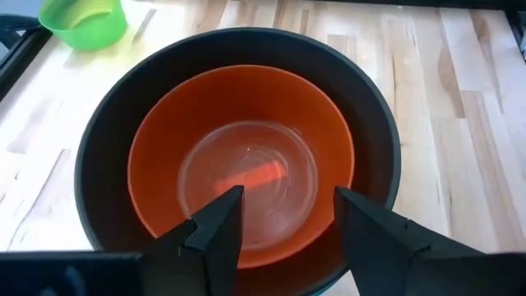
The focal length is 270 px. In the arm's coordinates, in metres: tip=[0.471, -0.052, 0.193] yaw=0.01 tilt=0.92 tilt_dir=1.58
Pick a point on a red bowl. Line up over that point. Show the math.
Red bowl: pixel (239, 156)
Going straight down, the gripper lands at: (284, 232)
Gap right in the image: about -0.028 m
Gap up in the image: about 0.049 m
Image right, in the arm's axes = (cos(yaw), sin(yaw)) = (cos(0.01), sin(0.01)) = (1.000, 0.010)
Image up, in the arm's axes = (-sin(yaw), cos(yaw)) = (-0.010, 1.000)
Move = gap right * image right + gap up * image up = -0.028 * (1.000, 0.010) + 0.049 * (-0.010, 1.000) = (-0.028, 0.049) m
Goal = tip + move = (0.471, -0.052) + (-0.028, 0.049) = (0.443, -0.003) m
Distance to move = sqrt((-0.028)^2 + 0.049^2) = 0.056 m
Lined up to begin with (within 0.02 m)? 0.056 >= 0.02, so no
